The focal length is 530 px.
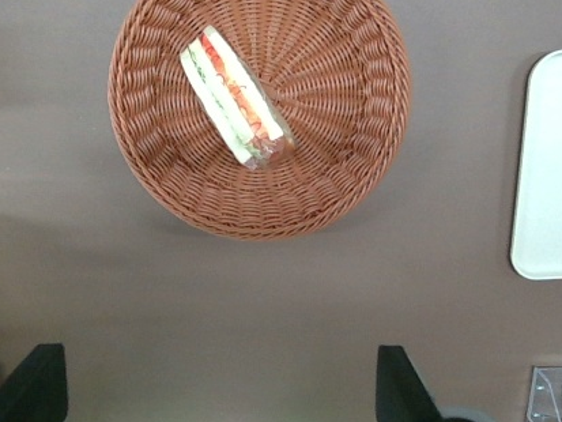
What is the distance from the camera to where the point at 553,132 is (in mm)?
587

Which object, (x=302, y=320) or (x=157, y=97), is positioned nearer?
(x=157, y=97)

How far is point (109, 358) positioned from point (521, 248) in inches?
20.26

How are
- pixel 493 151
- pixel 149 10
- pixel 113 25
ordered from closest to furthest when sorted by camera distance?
pixel 149 10, pixel 113 25, pixel 493 151

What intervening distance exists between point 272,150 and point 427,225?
0.837ft

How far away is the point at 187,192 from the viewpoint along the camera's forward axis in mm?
554

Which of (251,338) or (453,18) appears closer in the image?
(453,18)

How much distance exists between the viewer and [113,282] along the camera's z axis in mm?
622

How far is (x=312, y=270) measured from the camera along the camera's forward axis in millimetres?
629

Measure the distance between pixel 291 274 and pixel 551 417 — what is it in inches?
15.72

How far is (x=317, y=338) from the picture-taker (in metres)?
0.660

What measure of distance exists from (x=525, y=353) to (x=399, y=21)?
1.448 ft

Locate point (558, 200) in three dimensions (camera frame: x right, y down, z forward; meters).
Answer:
(0.318, -0.012, 0.614)

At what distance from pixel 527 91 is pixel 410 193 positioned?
0.541ft

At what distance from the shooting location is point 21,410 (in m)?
0.121

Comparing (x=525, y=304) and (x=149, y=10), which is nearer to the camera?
(x=149, y=10)

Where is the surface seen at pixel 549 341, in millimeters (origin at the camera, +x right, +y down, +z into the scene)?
(335, 162, 677)

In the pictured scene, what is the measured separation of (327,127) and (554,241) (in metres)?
0.308

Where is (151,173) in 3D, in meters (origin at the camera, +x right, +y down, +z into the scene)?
(-0.132, -0.038, 0.533)

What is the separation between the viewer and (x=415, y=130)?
0.580 metres

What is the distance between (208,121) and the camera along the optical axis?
552 mm

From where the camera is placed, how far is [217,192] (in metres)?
0.571

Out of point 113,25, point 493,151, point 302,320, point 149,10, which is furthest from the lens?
point 302,320
